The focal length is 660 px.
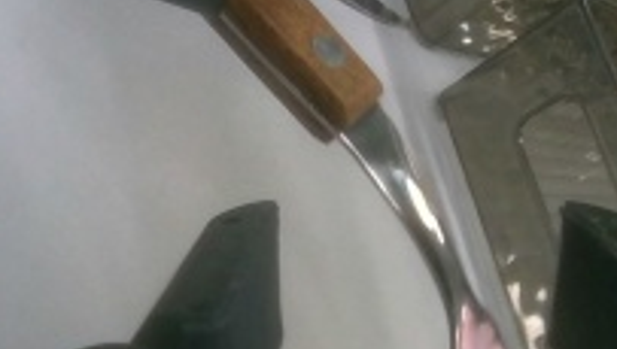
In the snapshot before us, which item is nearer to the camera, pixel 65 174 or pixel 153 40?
pixel 65 174

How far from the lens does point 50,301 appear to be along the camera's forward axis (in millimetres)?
153

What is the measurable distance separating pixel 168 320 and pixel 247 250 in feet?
0.058

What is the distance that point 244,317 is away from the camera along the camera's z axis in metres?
0.076

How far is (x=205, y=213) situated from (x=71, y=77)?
0.051 metres

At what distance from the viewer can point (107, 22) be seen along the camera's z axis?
0.198m

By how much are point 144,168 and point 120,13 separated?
1.98 inches

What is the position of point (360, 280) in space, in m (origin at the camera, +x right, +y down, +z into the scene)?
(0.017, 0.035, 0.216)

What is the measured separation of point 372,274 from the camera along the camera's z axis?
221mm

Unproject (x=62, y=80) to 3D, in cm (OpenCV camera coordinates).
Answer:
(-6.4, -2.4, 18.0)

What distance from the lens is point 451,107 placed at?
281 millimetres

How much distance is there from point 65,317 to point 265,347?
0.275ft

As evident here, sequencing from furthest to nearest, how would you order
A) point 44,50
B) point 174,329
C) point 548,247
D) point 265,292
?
point 548,247 → point 44,50 → point 265,292 → point 174,329

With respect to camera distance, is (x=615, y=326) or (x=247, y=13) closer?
(x=615, y=326)

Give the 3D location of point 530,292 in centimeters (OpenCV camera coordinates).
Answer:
(8.6, 4.6, 24.9)

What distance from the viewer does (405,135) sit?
0.872 feet

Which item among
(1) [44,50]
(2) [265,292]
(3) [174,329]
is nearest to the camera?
(3) [174,329]

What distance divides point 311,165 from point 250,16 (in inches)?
4.92

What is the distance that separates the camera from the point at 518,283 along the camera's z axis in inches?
9.95

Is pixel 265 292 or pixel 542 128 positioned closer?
pixel 265 292

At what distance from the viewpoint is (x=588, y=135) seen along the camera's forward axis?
0.763 ft

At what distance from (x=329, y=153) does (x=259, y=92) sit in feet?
0.105

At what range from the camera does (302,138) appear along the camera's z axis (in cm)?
22.8
